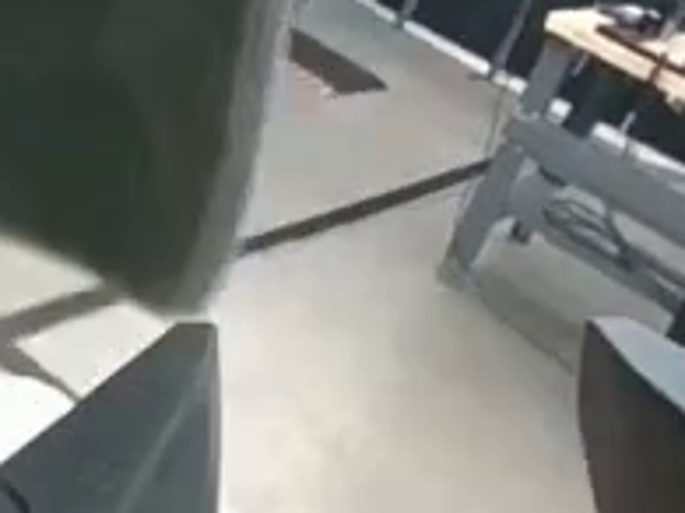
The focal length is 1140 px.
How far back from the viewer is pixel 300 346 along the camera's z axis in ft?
8.88

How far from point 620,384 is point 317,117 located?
4.04 metres

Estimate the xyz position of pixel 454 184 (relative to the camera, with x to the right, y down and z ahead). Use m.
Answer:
(0.390, -0.258, 4.007)

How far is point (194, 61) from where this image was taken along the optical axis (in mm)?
216

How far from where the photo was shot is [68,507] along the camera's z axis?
0.231 ft

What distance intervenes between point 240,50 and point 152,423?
134mm

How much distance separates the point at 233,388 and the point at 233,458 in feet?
0.76

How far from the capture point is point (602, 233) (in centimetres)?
328.8

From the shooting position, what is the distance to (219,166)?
8.56 inches

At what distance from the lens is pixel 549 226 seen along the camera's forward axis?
10.978 feet

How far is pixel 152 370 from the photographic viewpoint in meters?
0.10

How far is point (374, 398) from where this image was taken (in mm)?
2639

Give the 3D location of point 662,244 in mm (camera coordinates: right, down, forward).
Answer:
(895, -39, 3234)

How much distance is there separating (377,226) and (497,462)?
3.463 feet

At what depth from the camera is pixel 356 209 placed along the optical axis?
11.516 ft

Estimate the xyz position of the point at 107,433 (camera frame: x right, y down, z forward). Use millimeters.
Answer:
(-17, 12, 81)
